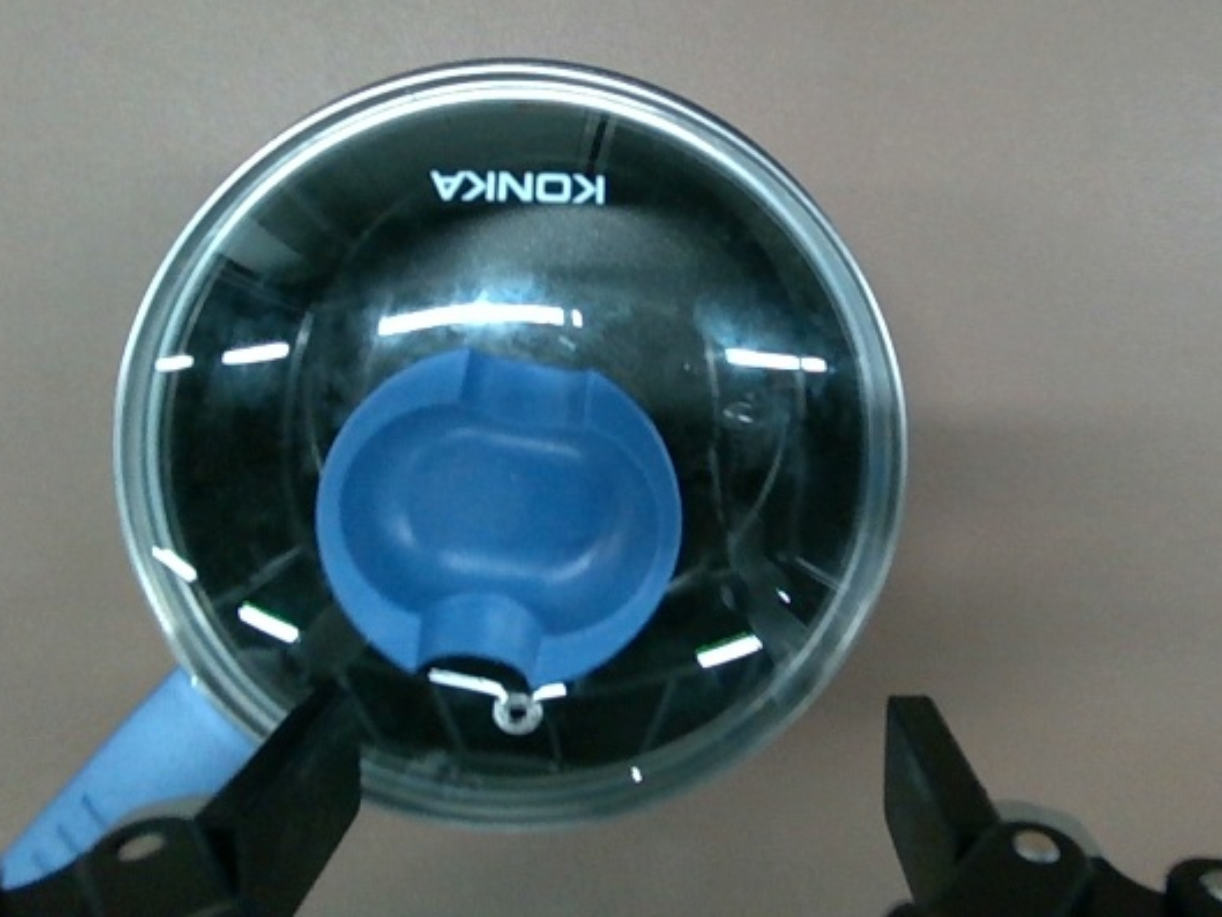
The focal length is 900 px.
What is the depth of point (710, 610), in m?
0.217
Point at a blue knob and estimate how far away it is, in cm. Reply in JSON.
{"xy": [497, 513], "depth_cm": 16.0}
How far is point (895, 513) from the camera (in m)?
0.210
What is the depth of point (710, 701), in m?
0.215
